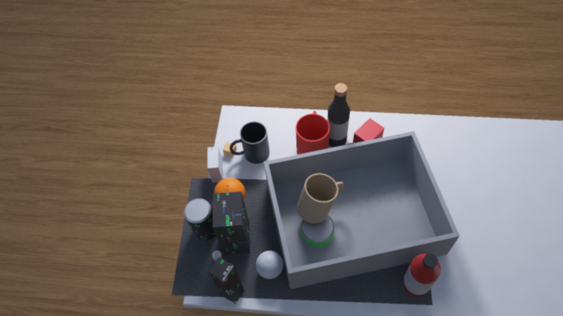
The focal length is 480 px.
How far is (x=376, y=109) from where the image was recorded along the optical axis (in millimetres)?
2231

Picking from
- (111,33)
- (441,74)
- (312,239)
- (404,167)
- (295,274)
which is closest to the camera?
(295,274)

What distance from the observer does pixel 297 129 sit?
1.315 m

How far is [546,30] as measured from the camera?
8.002 ft

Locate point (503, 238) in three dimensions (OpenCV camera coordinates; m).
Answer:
(0.561, 0.204, 1.222)

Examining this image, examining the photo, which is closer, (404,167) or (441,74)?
(404,167)

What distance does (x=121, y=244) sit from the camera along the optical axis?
1.943 meters

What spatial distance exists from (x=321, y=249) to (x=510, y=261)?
46.4cm

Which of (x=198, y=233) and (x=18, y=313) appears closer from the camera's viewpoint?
(x=198, y=233)

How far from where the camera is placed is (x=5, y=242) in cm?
197.2

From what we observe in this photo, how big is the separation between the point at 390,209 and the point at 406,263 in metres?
0.149

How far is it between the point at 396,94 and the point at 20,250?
69.29 inches

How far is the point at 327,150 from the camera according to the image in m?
1.242

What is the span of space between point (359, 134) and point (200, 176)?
37.76 inches

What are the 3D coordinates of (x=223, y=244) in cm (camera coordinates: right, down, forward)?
(-14.0, 20.9, 117.3)

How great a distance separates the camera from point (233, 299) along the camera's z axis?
3.730 ft

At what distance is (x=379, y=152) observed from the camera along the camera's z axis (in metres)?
1.294
